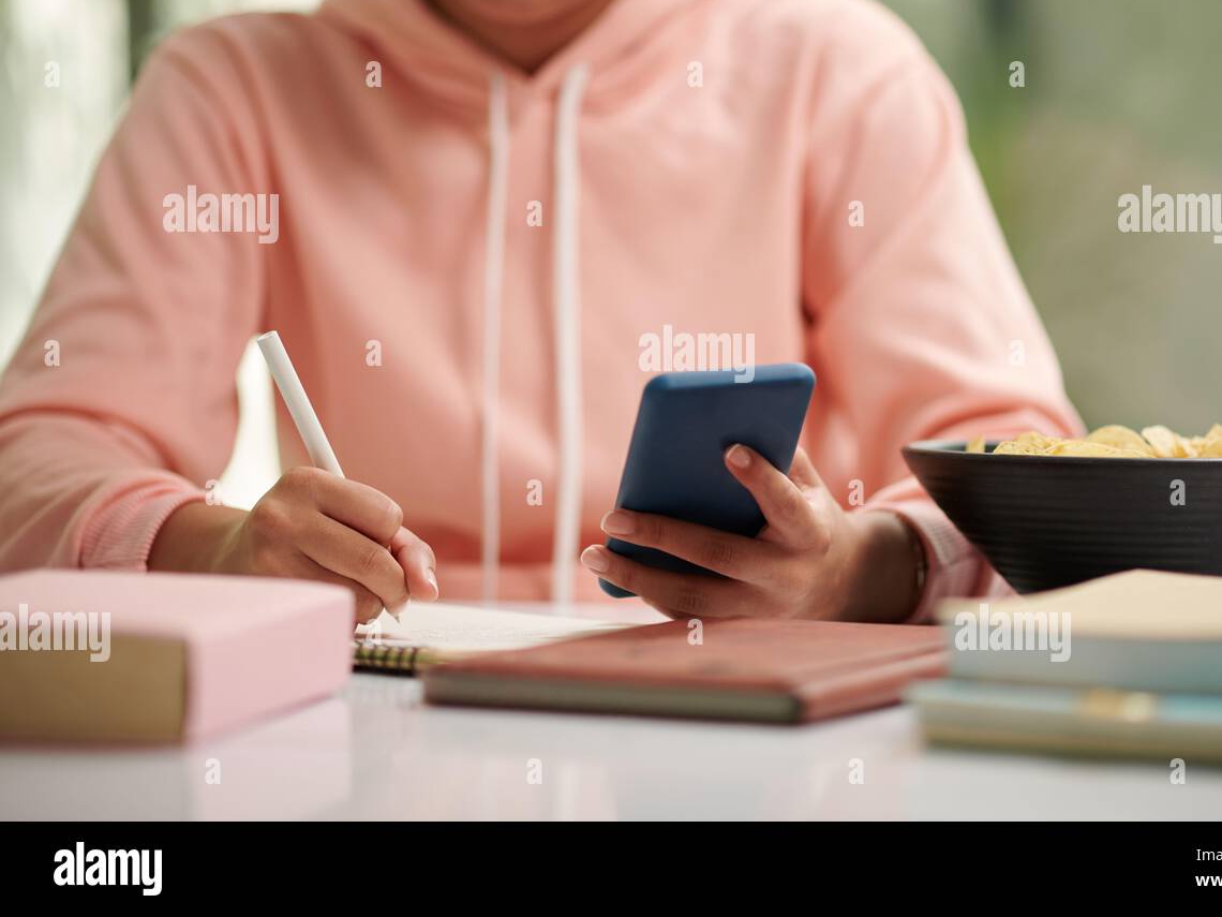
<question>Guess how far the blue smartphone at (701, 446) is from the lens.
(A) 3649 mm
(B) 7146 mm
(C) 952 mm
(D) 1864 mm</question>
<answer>C</answer>
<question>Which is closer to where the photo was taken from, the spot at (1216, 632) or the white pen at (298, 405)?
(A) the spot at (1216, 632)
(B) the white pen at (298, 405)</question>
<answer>A</answer>
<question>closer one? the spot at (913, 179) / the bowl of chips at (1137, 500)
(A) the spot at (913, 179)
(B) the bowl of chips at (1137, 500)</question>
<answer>B</answer>
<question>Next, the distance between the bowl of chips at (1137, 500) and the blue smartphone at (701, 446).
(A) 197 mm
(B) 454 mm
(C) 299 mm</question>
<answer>A</answer>
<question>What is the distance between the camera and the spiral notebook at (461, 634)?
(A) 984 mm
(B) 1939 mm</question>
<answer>A</answer>
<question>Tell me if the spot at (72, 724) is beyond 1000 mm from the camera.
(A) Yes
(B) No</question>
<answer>B</answer>
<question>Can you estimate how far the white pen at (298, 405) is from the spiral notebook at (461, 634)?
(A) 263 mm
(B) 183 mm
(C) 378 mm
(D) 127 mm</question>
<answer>D</answer>
